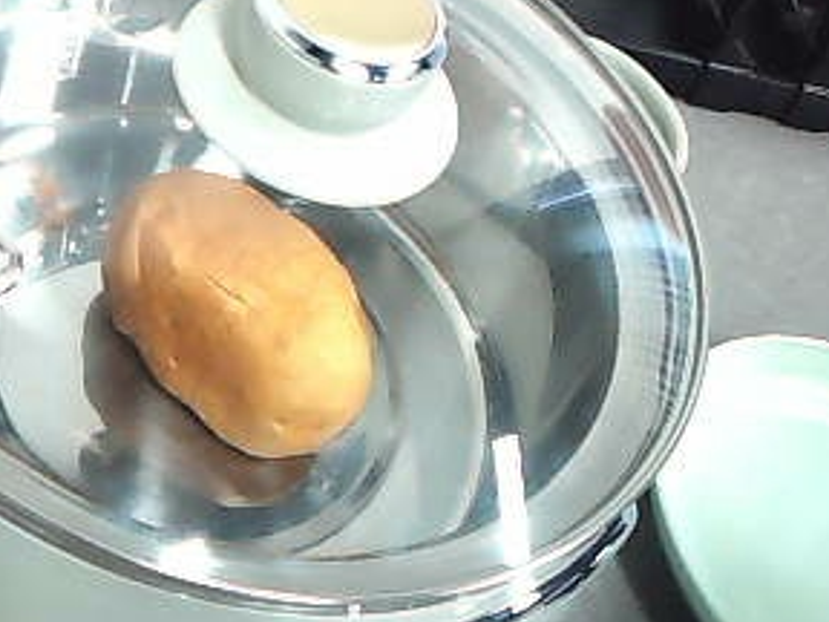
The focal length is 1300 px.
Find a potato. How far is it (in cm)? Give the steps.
Pixel: (234, 300)
Endpoints: (128, 199), (350, 421)
Apparent size = sqrt((350 - 128)^2 + (421 - 199)^2) = 314 px
Actual size: about 9.0 cm
Depth = focal length * actual size / apparent size = 1300 * 9.0 / 314 = 37.3 cm
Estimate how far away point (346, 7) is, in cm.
29.0
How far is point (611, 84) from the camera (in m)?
0.399
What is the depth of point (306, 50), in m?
0.282
